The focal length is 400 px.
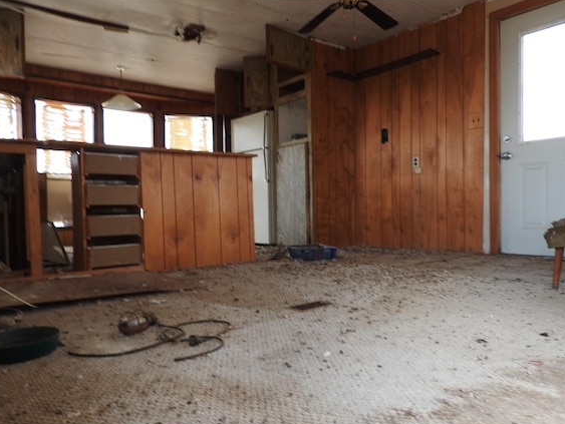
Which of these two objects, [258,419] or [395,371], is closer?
[258,419]

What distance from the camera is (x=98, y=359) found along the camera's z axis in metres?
1.35

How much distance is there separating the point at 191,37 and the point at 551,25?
398 centimetres

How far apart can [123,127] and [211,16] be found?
381cm

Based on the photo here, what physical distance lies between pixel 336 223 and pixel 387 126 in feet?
4.52

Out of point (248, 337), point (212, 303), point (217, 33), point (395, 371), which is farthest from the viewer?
point (217, 33)

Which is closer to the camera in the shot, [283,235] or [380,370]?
[380,370]

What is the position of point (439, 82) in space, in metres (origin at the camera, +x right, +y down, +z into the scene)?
(1.75, -1.44, 4.46)

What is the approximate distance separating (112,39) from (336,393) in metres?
5.79

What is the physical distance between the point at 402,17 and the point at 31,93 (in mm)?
5958

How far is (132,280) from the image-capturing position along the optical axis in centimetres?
269

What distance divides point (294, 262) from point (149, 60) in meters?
4.39

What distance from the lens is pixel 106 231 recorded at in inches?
119

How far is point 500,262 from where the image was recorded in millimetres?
3407

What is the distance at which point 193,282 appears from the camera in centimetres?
275

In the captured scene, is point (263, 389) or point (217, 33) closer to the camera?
point (263, 389)

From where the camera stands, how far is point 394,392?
3.46 feet

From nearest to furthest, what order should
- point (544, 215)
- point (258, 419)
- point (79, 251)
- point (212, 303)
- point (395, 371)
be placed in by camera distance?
1. point (258, 419)
2. point (395, 371)
3. point (212, 303)
4. point (79, 251)
5. point (544, 215)

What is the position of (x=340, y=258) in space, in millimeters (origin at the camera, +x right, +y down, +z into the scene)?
(589, 467, 4024)

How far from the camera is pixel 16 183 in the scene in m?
3.19

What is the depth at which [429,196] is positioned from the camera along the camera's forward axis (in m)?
4.58

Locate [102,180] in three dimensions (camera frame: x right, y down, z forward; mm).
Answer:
(-1372, -236, 3124)

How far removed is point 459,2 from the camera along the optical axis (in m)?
4.18
